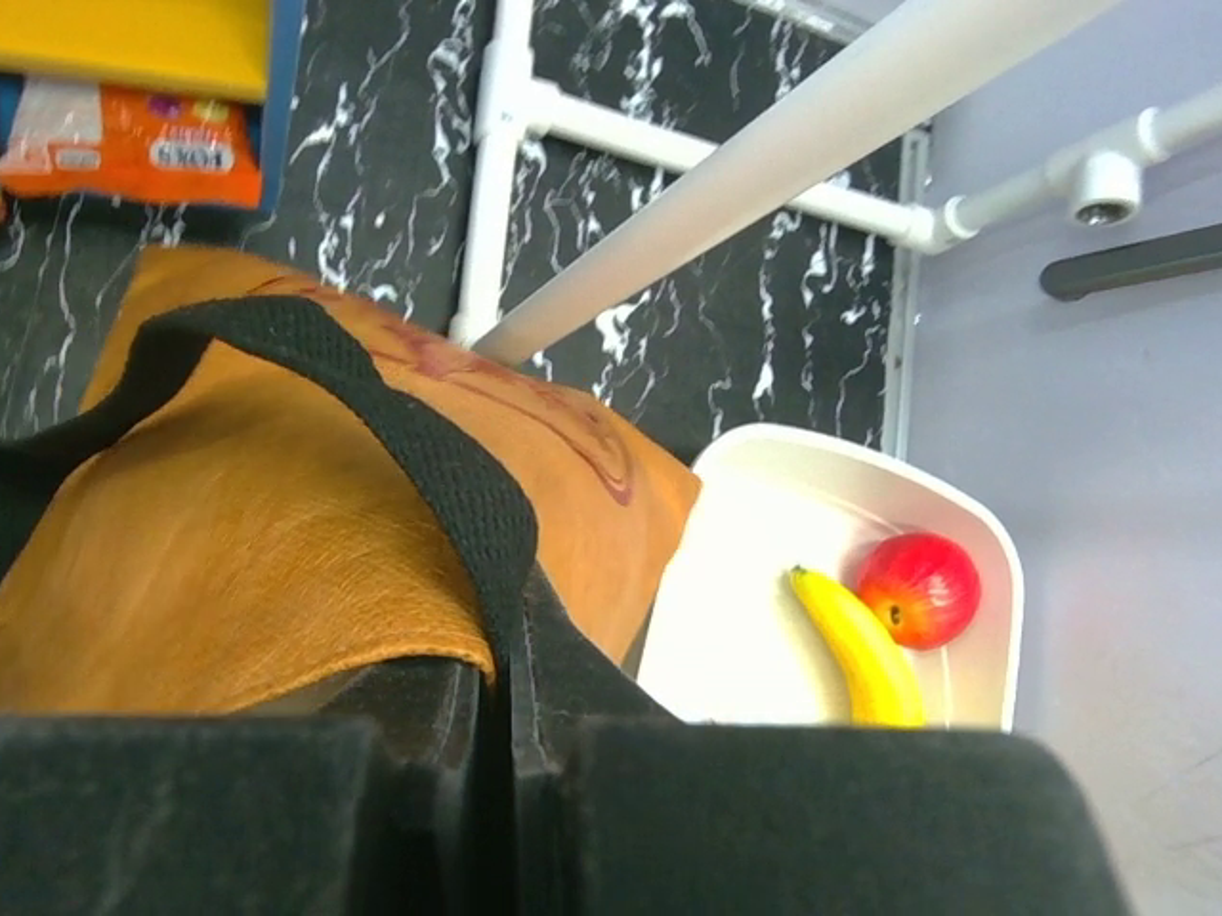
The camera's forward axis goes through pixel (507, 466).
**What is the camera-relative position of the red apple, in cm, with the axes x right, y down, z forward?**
(27.7, 8.1, 55.6)

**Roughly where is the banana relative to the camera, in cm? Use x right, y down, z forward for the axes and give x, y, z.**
(23.2, 12.3, 55.2)

